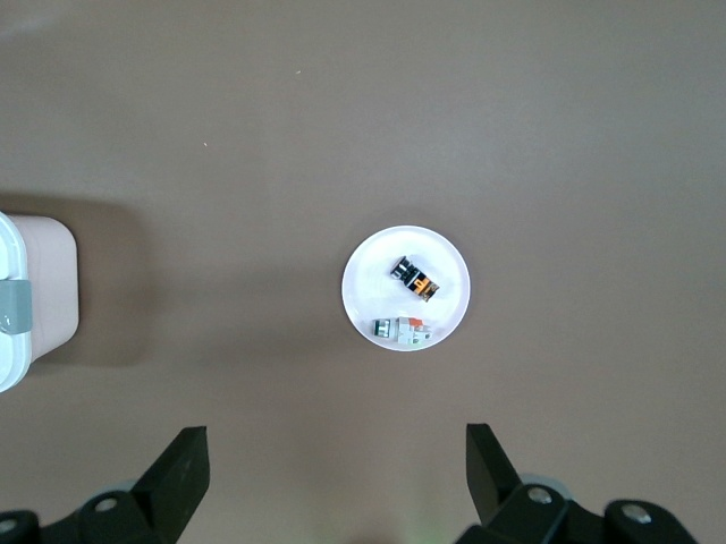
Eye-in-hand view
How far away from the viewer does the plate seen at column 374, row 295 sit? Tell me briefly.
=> 65.0 cm from the camera.
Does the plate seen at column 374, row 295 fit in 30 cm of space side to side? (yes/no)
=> yes
